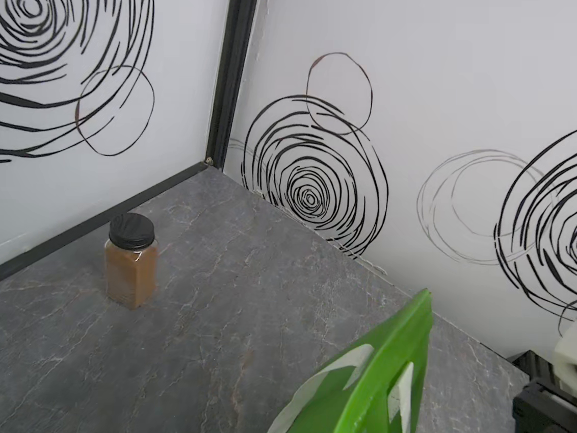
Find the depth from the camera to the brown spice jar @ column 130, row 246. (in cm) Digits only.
36.0
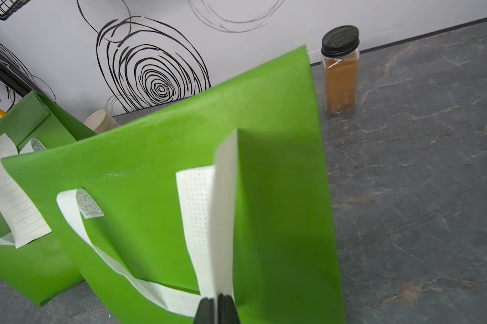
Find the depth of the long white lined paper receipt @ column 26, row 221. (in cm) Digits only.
30.6
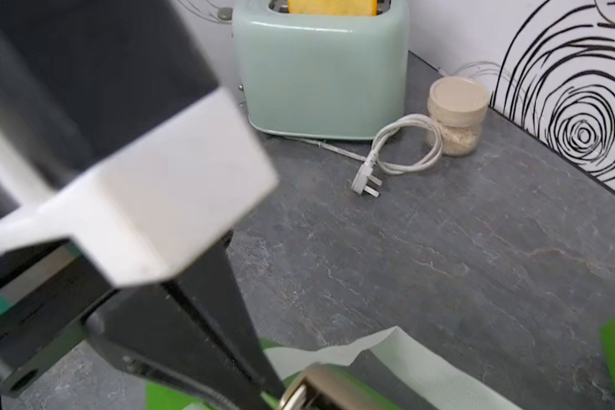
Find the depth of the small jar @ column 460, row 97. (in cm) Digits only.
55.0
